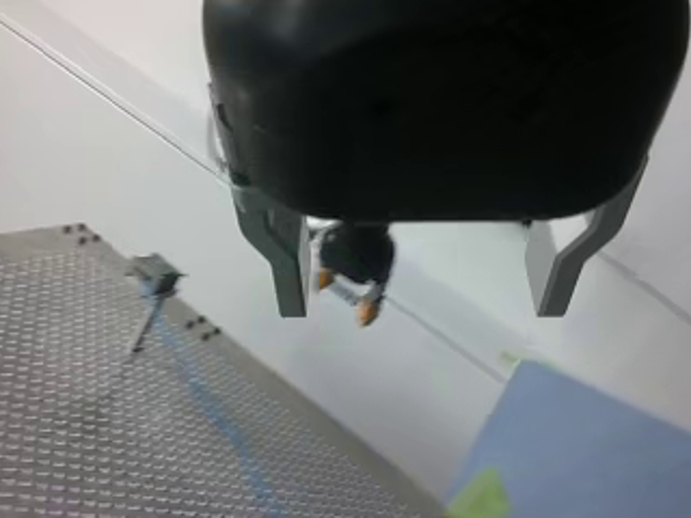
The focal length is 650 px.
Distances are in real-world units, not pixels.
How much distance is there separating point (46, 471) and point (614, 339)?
3.695 ft

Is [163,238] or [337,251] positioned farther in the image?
[163,238]

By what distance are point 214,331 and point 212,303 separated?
54.4cm

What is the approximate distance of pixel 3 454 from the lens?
606mm

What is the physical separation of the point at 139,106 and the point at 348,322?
688 millimetres

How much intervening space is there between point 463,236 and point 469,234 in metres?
0.01

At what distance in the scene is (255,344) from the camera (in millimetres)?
1473

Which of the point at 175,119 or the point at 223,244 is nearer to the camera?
the point at 223,244

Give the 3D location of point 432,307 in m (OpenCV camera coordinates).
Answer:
(0.184, 0.103, 1.373)

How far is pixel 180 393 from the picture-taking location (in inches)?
31.73

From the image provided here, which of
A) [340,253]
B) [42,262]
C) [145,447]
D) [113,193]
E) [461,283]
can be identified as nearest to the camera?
[340,253]

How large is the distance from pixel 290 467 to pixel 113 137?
3.354ft

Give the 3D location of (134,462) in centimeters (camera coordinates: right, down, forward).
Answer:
(-21.5, 20.9, 67.6)

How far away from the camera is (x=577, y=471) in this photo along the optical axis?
112.3 centimetres

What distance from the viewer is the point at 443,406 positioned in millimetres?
1328

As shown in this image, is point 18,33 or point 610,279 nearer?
point 610,279

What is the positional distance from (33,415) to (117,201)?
96.5cm

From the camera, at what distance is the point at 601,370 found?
4.527 ft

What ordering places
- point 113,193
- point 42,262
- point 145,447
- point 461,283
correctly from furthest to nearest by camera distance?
1. point 113,193
2. point 461,283
3. point 42,262
4. point 145,447

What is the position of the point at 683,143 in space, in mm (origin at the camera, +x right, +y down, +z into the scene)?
(651, -223, 1253)

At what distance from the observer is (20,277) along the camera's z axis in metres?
0.84

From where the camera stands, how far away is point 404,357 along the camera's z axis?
4.429ft

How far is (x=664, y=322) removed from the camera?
1.32 meters
